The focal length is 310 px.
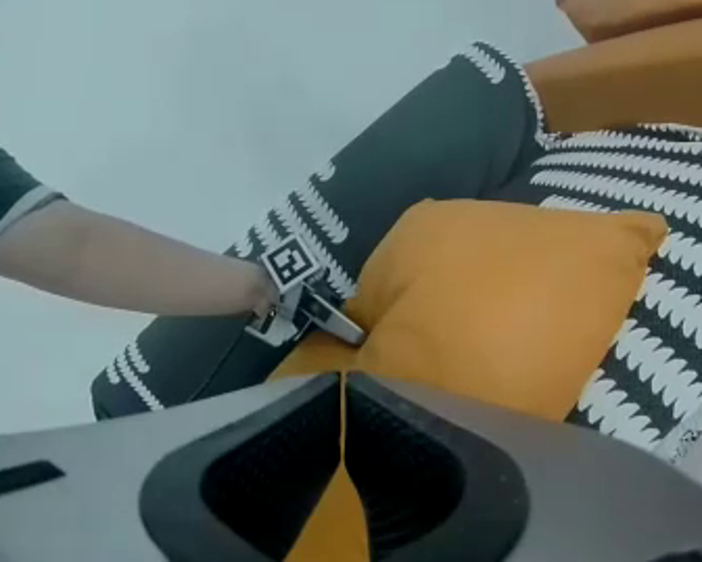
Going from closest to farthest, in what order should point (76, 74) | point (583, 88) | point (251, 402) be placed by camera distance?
point (251, 402), point (583, 88), point (76, 74)

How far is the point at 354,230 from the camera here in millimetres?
623

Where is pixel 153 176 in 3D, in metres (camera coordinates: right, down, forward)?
(-0.476, -0.237, 0.654)

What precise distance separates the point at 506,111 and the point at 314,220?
0.449m

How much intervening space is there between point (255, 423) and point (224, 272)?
368 mm

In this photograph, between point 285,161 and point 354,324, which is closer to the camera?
point 354,324

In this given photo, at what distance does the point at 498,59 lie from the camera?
1.708 feet

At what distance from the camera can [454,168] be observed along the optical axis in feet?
1.900

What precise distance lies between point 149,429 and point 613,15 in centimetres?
69.0

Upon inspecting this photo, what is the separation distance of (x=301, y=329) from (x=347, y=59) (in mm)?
581

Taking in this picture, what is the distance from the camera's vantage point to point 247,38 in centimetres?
55.1

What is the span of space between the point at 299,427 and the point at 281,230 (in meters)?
0.578

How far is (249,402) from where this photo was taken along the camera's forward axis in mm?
92

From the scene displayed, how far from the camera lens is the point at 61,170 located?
60.9cm

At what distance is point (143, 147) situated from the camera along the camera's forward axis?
0.622 meters

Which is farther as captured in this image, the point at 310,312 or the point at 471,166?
the point at 471,166

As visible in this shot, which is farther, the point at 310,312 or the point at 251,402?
the point at 310,312

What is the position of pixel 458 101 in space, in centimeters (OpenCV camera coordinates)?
(21.8, -35.2, 54.6)

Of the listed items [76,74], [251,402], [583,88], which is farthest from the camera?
[76,74]

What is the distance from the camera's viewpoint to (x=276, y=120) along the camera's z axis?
63.5 centimetres

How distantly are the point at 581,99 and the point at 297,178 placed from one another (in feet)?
1.983

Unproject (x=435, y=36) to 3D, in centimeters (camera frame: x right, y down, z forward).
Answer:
(20.4, -56.5, 59.1)

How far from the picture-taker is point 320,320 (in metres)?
0.458
